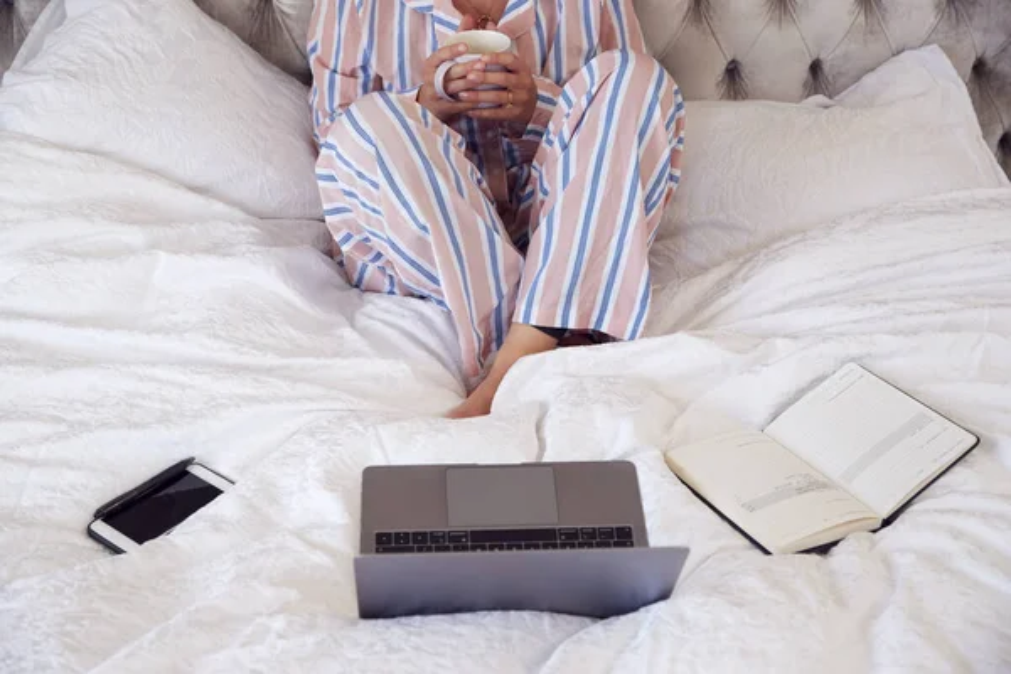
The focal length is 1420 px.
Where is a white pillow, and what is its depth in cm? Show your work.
Position in the image: (821, 157)
Edges: (669, 211), (973, 110)
Span in the image = √((973 − 669)² + (211 − 110)²) = 320 px
Physical span ≈ 48.7 cm
Depth = focal length × physical span ÷ span in the image = 1420 × 48.7 ÷ 320 = 216.1 cm
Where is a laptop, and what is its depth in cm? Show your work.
Position in the image: (509, 540)
Edges: (361, 540), (684, 550)
Span in the image = √((684 − 361)² + (550 − 540)²) = 323 px
Physical span ≈ 30.7 cm
Depth = focal length × physical span ÷ span in the image = 1420 × 30.7 ÷ 323 = 135.0 cm
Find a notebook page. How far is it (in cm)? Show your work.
Position in the image: (870, 437)
Edges: (782, 413), (954, 460)
Span in the image = √((954 − 782)² + (460 − 413)²) = 178 px
Physical span ≈ 20.3 cm
Depth = focal length × physical span ÷ span in the image = 1420 × 20.3 ÷ 178 = 161.9 cm
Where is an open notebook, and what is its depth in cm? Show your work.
Position in the image: (824, 462)
Edges: (700, 496), (973, 435)
Span in the image = √((973 − 700)² + (496 − 435)²) = 280 px
Physical span ≈ 31.0 cm
Depth = focal length × physical span ÷ span in the image = 1420 × 31.0 ÷ 280 = 157.2 cm
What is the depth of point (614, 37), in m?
2.206
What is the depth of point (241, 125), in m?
2.046
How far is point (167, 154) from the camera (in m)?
1.976
